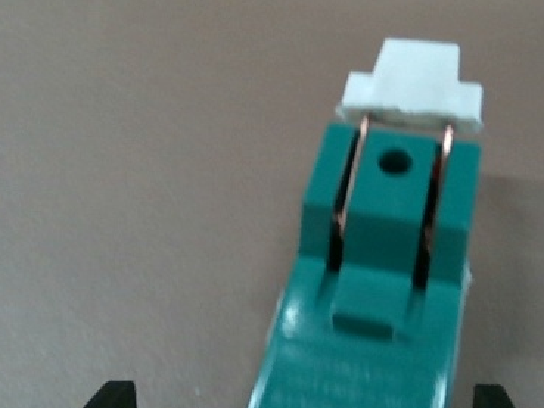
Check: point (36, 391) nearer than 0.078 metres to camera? No.
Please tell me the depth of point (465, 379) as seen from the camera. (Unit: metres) About 0.155 metres.
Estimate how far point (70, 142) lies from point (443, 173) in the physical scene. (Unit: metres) About 0.151 metres.
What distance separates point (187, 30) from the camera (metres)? About 0.261 metres.
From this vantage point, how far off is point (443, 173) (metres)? About 0.141 metres.
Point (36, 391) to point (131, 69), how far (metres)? About 0.135 metres.
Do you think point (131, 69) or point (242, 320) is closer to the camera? Point (242, 320).
